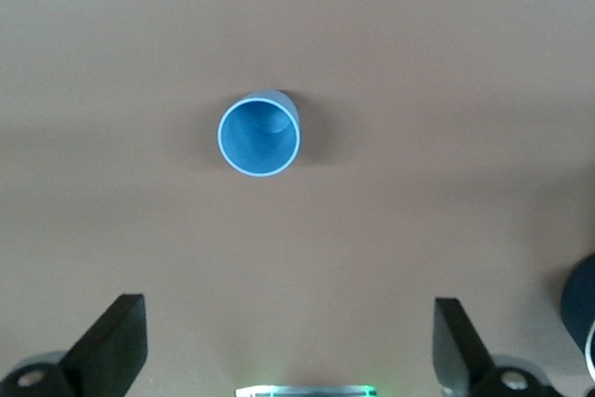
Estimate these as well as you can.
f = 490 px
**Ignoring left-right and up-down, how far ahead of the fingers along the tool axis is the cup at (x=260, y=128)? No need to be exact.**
41 centimeters.

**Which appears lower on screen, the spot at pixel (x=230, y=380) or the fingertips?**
The spot at pixel (x=230, y=380).

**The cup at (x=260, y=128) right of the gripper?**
no

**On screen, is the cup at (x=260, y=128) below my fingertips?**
No.

